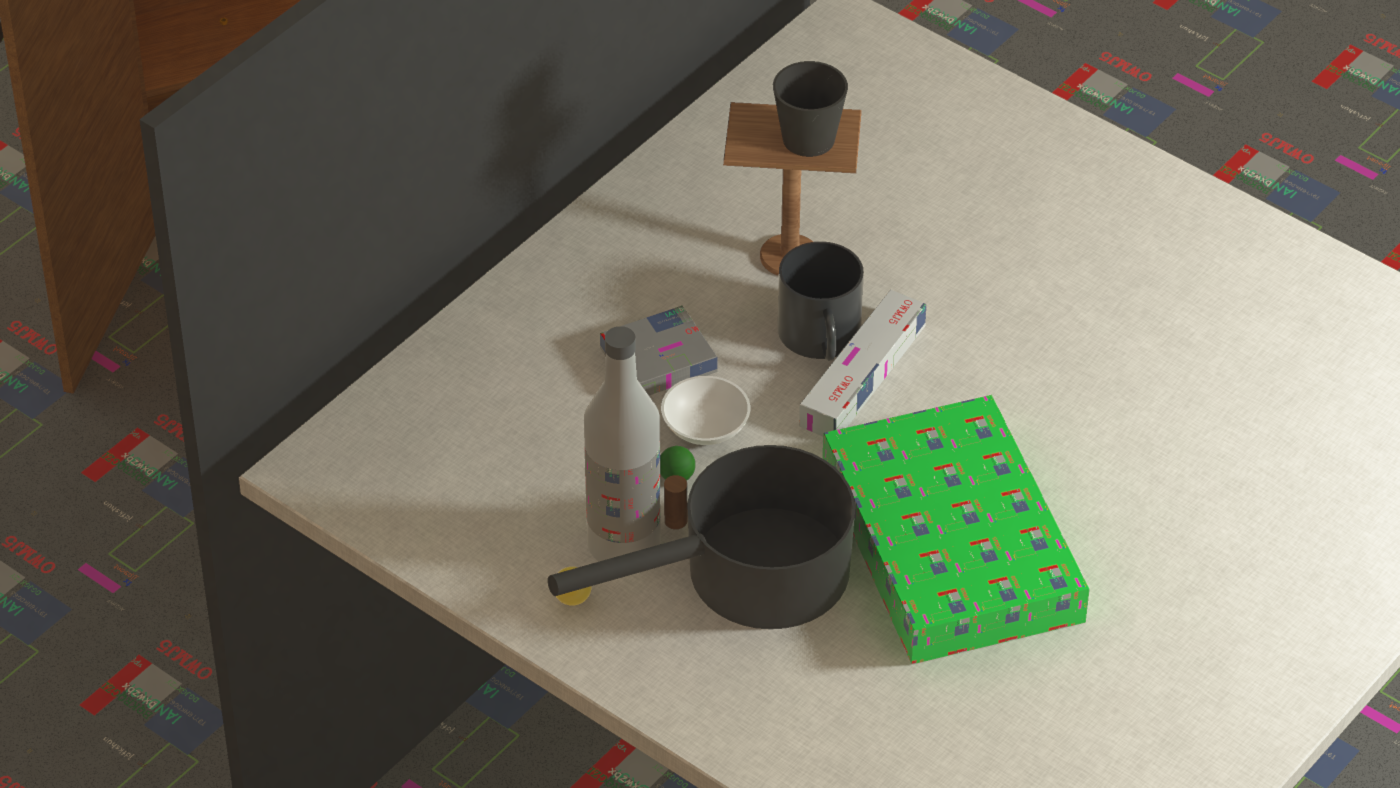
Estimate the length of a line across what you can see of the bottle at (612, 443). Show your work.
True span ≈ 7.5 cm
Edge pixels: (584, 443), (659, 443)
Span in the image = 659 - 584 = 75 px
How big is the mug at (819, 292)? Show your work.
True span ≈ 12.9 cm
Edge pixels: (817, 358), (822, 241)
Span in the image = √((822 - 817)² + (358 - 241)²) = 117 px
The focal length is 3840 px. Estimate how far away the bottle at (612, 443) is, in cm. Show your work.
Depth = focal length × true span / span in the image = 3840 × 7.5 / 75 = 384.0 cm
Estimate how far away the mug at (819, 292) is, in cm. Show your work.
Depth = focal length × true span / span in the image = 3840 × 12.9 / 117 = 423.4 cm
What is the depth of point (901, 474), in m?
3.97
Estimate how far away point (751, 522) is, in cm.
399.3
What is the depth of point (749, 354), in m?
4.17
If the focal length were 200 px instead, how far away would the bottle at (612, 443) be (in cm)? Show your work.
Depth = focal length × true span / span in the image = 200 × 7.5 / 75 = 20.0 cm
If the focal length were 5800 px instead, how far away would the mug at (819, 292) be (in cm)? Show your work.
Depth = focal length × true span / span in the image = 5800 × 12.9 / 117 = 639.5 cm
